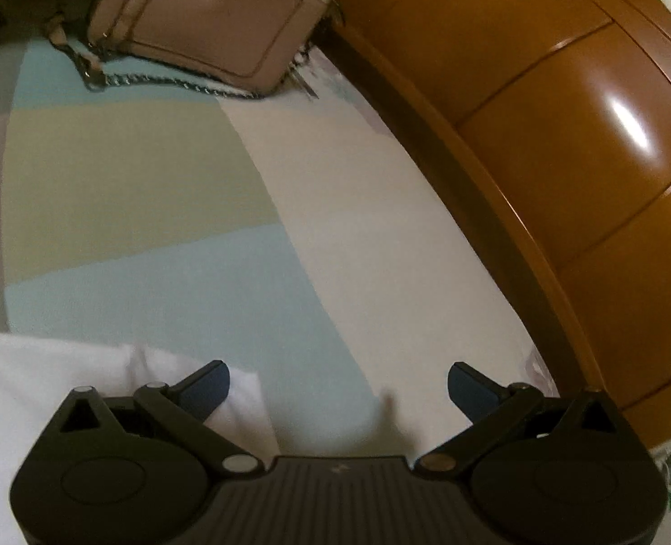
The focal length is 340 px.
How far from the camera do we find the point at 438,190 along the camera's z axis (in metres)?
0.461

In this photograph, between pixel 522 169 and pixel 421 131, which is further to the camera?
pixel 421 131

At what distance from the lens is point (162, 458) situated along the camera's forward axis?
5.6 cm

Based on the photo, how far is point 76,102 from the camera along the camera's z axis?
153mm

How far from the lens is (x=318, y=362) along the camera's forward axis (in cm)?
17.7

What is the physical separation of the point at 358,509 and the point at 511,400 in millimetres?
58

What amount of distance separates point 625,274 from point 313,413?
0.444 m

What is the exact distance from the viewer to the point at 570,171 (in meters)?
0.361

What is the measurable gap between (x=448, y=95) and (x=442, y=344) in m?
0.385

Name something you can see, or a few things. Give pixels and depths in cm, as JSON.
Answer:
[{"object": "bedsheet", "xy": [171, 232], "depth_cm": 16.2}, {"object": "headboard", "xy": [569, 129], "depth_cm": 35.1}, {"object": "dusty-pink leather handbag", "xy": [207, 29], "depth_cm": 22.5}]

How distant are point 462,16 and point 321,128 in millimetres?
351

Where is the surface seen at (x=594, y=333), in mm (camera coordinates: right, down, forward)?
(361, 81, 362)

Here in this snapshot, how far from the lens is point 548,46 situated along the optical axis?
34.1 cm

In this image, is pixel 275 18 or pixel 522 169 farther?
pixel 522 169

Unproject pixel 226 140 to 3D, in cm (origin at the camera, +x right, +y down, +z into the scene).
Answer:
(-8.1, -9.9, 22.9)

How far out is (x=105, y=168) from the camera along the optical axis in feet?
0.497

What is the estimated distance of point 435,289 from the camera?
0.296 m

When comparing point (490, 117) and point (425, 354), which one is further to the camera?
point (490, 117)
